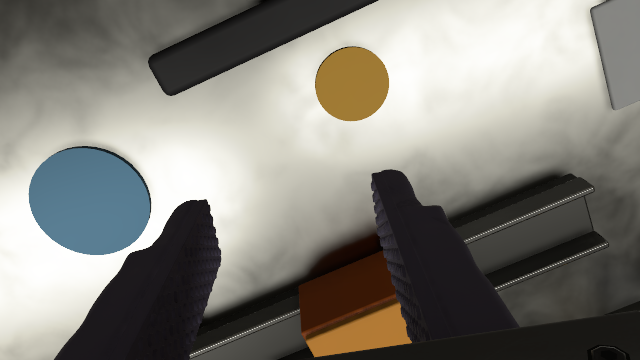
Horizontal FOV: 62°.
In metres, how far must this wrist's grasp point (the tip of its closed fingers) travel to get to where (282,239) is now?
0.235

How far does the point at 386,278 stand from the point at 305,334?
0.224 feet

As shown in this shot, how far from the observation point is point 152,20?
1.151ft

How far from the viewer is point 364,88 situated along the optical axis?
372 mm

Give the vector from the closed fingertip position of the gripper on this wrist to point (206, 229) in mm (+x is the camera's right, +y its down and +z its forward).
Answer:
(-28, 3, -12)

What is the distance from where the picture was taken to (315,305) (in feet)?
1.251

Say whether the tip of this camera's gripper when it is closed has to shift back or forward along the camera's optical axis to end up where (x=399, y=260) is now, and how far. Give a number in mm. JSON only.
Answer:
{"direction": "back", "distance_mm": 58}

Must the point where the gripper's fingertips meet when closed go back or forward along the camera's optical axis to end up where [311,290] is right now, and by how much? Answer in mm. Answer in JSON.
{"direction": "forward", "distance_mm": 216}

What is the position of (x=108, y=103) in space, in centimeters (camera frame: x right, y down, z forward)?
(-14.7, -5.3, 36.9)

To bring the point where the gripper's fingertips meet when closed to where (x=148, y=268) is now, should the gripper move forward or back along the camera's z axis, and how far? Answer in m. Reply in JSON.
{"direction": "back", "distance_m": 0.051}

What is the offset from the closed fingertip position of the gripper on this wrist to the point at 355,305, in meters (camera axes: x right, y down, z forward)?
(0.033, 0.073, 0.177)

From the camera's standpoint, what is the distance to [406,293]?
11.6cm

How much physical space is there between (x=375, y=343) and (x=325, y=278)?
68mm

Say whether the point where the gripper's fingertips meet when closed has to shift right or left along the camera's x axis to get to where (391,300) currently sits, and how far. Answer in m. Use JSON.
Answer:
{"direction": "right", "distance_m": 0.057}

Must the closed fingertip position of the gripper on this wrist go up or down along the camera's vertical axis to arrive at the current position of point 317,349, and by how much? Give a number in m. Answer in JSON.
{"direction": "down", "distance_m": 0.101}

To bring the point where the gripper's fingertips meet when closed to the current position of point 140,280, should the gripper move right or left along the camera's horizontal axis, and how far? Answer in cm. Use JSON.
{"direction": "left", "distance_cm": 3.4}

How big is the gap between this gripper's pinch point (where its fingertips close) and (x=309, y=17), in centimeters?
20.0

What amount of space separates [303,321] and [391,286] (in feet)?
0.217

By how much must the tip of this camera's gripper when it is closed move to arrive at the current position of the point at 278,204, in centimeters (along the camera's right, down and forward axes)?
(-2.3, 0.6, 22.1)

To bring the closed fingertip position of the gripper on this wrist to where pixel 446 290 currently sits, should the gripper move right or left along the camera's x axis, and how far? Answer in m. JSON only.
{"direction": "right", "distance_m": 0.033}
